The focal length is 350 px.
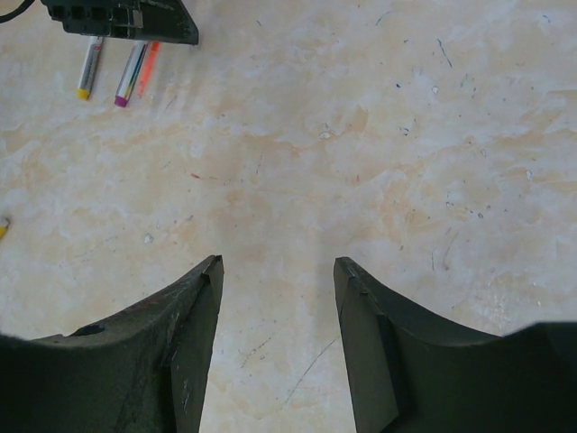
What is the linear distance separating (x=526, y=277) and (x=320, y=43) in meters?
0.224

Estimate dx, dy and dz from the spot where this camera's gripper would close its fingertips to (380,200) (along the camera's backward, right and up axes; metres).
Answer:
(-0.101, 0.068, 0.033)

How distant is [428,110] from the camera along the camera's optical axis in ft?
0.816

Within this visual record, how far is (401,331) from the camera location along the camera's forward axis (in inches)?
3.00

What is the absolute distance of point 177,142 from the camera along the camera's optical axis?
0.305 metres

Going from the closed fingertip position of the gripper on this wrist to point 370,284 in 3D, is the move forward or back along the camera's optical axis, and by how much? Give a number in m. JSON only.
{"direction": "back", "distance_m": 0.034}

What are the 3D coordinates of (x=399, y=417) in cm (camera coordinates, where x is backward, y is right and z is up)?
(-7.1, 2.2, -4.0)

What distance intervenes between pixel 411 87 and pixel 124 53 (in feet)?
0.878

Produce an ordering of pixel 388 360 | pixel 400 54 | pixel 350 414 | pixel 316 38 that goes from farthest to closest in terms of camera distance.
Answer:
pixel 316 38 → pixel 400 54 → pixel 350 414 → pixel 388 360

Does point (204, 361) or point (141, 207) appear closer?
point (204, 361)

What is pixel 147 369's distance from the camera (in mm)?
67

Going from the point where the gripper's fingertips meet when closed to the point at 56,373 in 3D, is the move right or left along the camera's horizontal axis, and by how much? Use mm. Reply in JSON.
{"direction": "left", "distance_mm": 26}

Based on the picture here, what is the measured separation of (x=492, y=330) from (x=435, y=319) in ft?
0.540

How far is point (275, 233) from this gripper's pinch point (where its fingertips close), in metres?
0.120

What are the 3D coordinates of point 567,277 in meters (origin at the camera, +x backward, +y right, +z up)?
(-0.211, 0.169, -0.035)

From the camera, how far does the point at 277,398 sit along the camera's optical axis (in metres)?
0.250

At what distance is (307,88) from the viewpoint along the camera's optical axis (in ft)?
0.910

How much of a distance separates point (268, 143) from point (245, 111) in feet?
0.119

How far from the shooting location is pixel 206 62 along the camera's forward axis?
1.012ft

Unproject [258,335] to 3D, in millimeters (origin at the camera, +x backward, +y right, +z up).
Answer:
(-260, -22, -85)

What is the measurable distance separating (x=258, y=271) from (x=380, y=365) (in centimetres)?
19.2

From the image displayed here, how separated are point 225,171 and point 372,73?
136 mm

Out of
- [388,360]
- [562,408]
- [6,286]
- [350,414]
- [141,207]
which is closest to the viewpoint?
[562,408]

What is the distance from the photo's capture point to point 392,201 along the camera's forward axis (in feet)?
0.810

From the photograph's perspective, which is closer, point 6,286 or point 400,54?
point 400,54

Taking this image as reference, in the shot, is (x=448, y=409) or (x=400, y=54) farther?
(x=400, y=54)

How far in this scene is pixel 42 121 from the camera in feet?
1.164
